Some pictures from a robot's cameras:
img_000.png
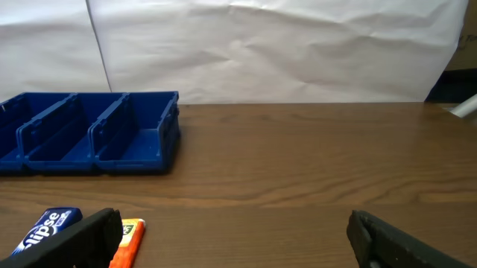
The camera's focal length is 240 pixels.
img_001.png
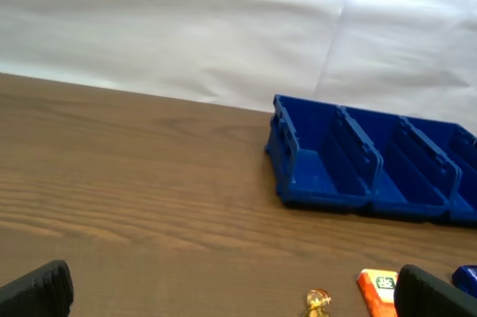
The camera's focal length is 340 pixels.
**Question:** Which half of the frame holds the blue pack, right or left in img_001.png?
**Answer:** Right.

